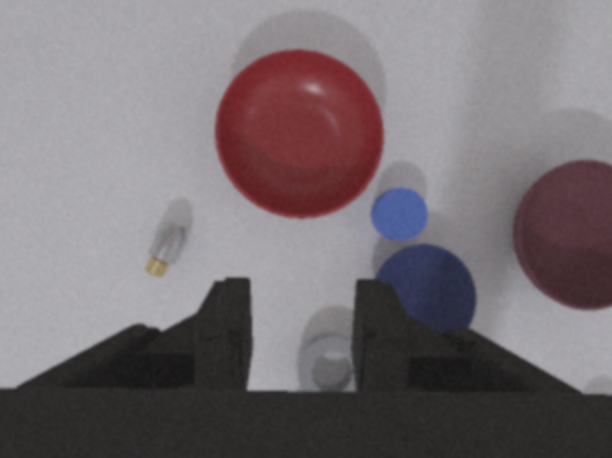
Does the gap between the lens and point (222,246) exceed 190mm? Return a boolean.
true
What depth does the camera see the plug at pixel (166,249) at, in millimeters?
363mm
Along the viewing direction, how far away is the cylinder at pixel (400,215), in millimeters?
387mm
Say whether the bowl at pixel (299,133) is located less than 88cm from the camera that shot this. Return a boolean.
true
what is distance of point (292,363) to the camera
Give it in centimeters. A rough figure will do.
40cm
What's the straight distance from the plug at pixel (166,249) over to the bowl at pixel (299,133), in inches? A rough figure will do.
5in
